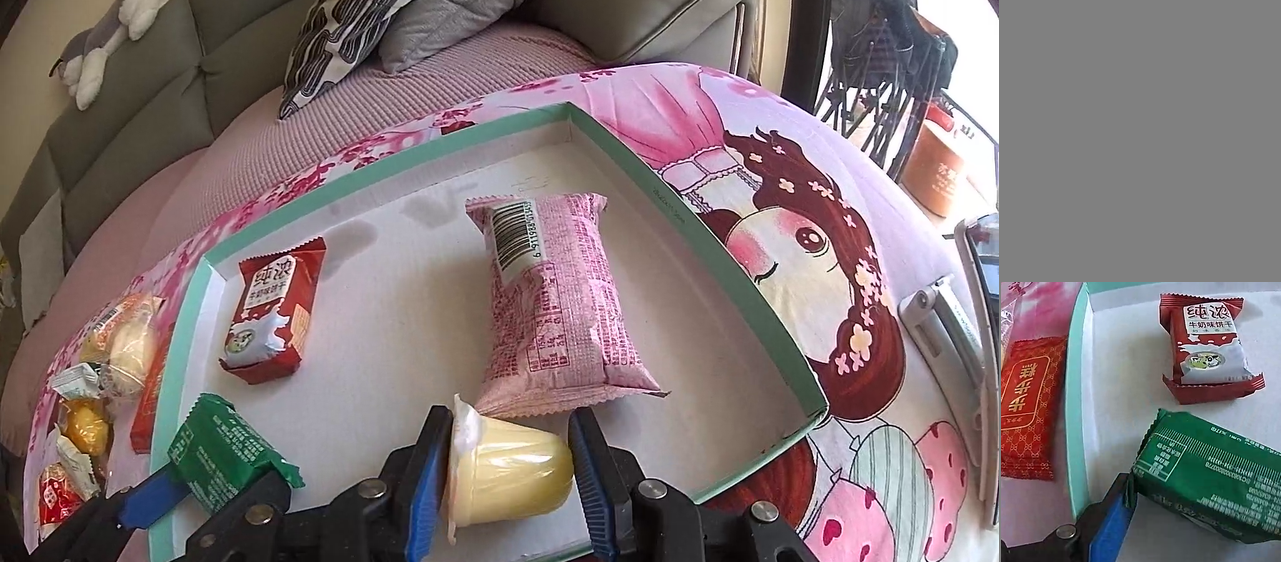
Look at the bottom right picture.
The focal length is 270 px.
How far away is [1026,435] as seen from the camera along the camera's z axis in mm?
147

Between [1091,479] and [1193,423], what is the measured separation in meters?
0.064

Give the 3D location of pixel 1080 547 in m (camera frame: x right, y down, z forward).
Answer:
(-0.021, 0.040, 0.080)

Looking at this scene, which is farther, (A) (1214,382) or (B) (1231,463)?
(A) (1214,382)

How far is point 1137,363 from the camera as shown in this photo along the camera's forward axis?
0.177 m

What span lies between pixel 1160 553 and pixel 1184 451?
5.2cm

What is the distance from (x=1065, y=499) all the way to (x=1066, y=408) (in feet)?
0.155

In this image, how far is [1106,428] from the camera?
0.505 ft

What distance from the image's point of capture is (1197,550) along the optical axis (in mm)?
115

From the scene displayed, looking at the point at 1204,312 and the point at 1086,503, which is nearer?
the point at 1086,503

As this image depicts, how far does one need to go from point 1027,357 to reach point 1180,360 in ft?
0.383

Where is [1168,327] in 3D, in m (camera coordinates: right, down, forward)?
(0.017, -0.063, 0.174)

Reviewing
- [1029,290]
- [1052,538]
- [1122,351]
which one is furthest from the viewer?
[1029,290]

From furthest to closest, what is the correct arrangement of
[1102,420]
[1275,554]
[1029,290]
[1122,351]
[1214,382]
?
[1029,290], [1122,351], [1102,420], [1214,382], [1275,554]

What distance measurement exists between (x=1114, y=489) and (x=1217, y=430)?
0.048 meters

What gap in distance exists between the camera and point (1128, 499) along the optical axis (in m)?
0.110

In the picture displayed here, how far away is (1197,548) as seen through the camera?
115 mm

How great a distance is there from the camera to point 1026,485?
143 mm

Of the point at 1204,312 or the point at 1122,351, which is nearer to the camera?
the point at 1204,312

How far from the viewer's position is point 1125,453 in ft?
0.475

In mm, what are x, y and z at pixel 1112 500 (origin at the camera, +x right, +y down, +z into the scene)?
(-12, 29, 100)

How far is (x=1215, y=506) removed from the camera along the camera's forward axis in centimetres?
9.4

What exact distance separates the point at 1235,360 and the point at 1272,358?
5.1cm
